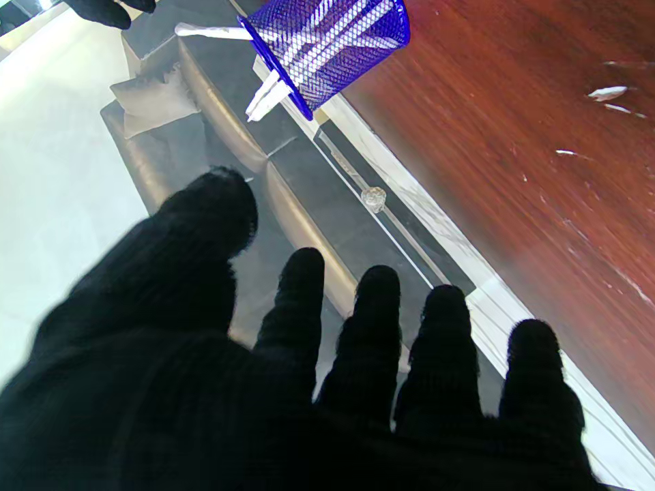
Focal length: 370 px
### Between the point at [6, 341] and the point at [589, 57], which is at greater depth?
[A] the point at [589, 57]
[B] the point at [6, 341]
[B] the point at [6, 341]

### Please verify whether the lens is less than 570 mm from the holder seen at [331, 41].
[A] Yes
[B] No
[A] Yes

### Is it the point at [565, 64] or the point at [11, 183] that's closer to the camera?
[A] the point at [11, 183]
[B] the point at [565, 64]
[B] the point at [565, 64]

